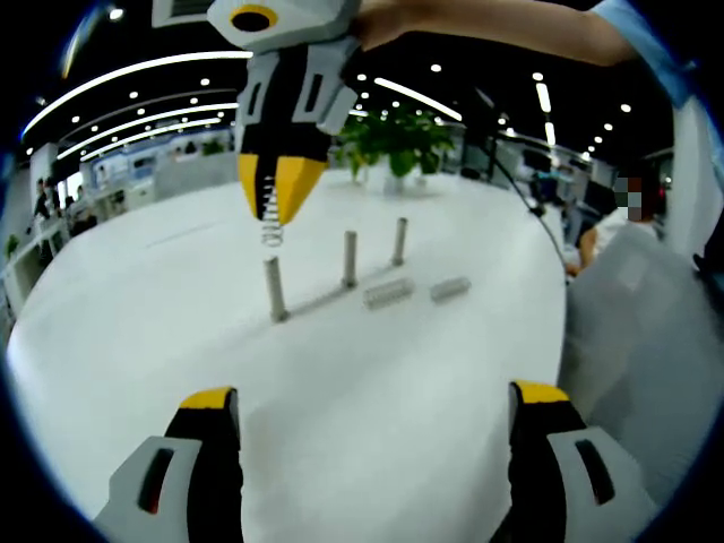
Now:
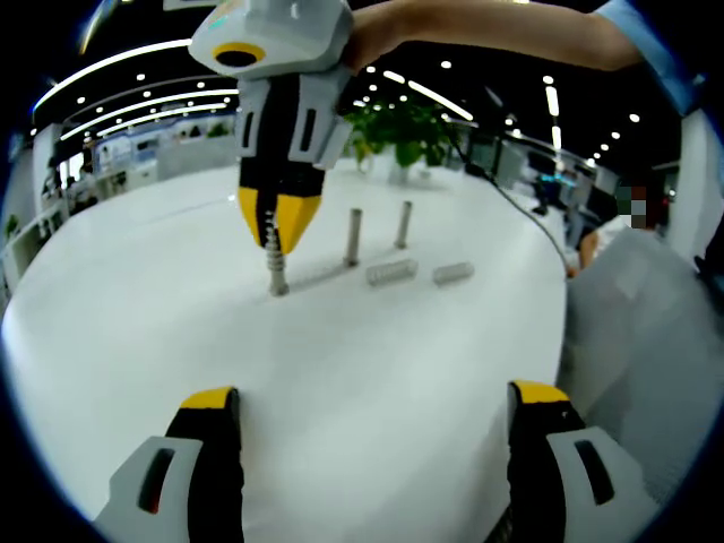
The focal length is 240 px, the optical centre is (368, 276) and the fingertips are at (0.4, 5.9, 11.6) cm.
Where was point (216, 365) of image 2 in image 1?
[217, 380]
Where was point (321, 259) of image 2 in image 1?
[320, 284]
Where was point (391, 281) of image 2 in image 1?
[388, 301]
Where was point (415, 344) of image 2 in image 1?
[413, 363]
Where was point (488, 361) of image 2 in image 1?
[487, 369]
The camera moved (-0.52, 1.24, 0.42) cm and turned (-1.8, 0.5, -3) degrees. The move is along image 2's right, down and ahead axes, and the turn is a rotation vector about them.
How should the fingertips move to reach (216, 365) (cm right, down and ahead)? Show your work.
Same point in image 1: (217, 380)
Lens distortion: too large to triangulate
Estimated depth: about 12.2 cm
Right of the camera: about -9.6 cm
Down from the camera: about 5.6 cm
From the fingertips = (right, down, depth) - fingertips = (-9.6, 5.6, 12.2) - (0.4, 5.9, 11.6) = (-10.0, -0.3, 0.6) cm
Is that point where the fingertips would close? no
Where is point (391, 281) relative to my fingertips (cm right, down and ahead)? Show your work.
Same point in image 1: (388, 301)
Lens distortion: small
Corrected for the turn = (388, 301) rotated by (1.8, -0.5, 3) degrees = (385, 294)
Shift in y = 294 - 281 = 13 px
Pixels from centre = 294 - 276 = 18 px
Depth = (focal length * move down - pixels from centre * move ahead) / shift = (240 * 1.24 - 18 * 0.42) / 13 = (297.6 - 7.56) / 13 = 290.04 / 13 = 22.3 cm
Right of the camera = (x - centre x) * depth / focal length = (391 - 368) * 22.3 / 240 = 2.1 cm
Down from the camera = (y - centre y) * depth / focal length = (281 - 276) * 22.3 / 240 = 0.5 cm
From the fingertips = (right, down, depth) - fingertips = (2.1, 0.5, 22.3) - (0.4, 5.9, 11.6) = (1.7, -5.4, 10.7) cm
Is that point where the fingertips would close? no
